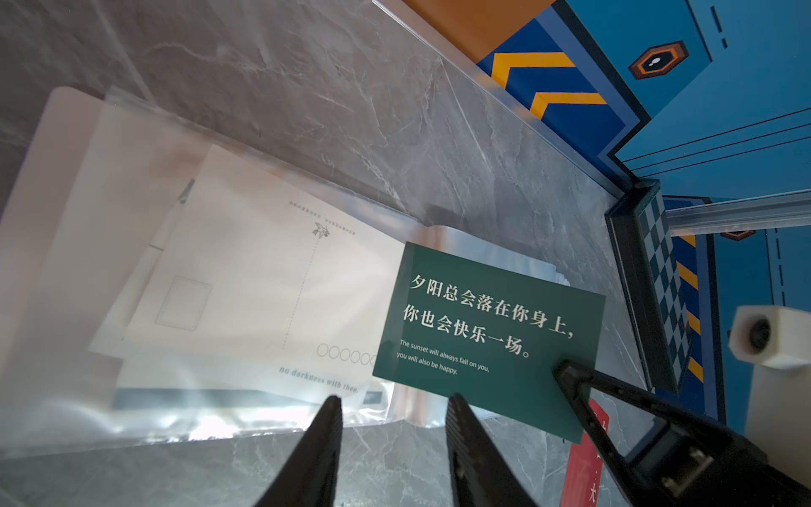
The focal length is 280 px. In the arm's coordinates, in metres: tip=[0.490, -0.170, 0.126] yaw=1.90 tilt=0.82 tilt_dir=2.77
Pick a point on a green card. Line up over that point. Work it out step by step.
Green card: pixel (488, 338)
Going straight down, the gripper lands at: (312, 358)
Offset right in the picture: about 0.112 m
Offset up in the picture: about 0.004 m
Picture right, in the arm's axes = (cos(yaw), sin(yaw)) = (cos(1.90), sin(1.90)) = (-0.323, 0.946)
Picture up, in the arm's axes = (-sin(yaw), cos(yaw)) = (-0.946, -0.323)
Move = offset right * picture right + offset up * picture up = 0.112 * (-0.323, 0.946) + 0.004 * (-0.946, -0.323) = (-0.040, 0.105) m
New position = tip + move = (0.490, -0.170) + (-0.040, 0.105) = (0.450, -0.065) m
Length of the move = sqrt((-0.040)^2 + 0.105^2) = 0.112 m
Lined up to begin with (within 0.02 m)? 0.112 >= 0.02, so no
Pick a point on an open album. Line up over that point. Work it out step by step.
Open album: pixel (66, 219)
Going straight down, the gripper lands at: (312, 358)
Offset right in the picture: about -0.109 m
Offset up in the picture: about 0.068 m
Picture right, in the arm's axes = (cos(yaw), sin(yaw)) = (cos(1.90), sin(1.90)) = (-0.323, 0.946)
Picture up, in the arm's axes = (-sin(yaw), cos(yaw)) = (-0.946, -0.323)
Move = offset right * picture right + offset up * picture up = -0.109 * (-0.323, 0.946) + 0.068 * (-0.946, -0.323) = (-0.029, -0.125) m
New position = tip + move = (0.490, -0.170) + (-0.029, -0.125) = (0.461, -0.295) m
Length of the move = sqrt((-0.029)^2 + (-0.125)^2) = 0.128 m
Lined up to begin with (within 0.02 m)? 0.128 >= 0.02, so no
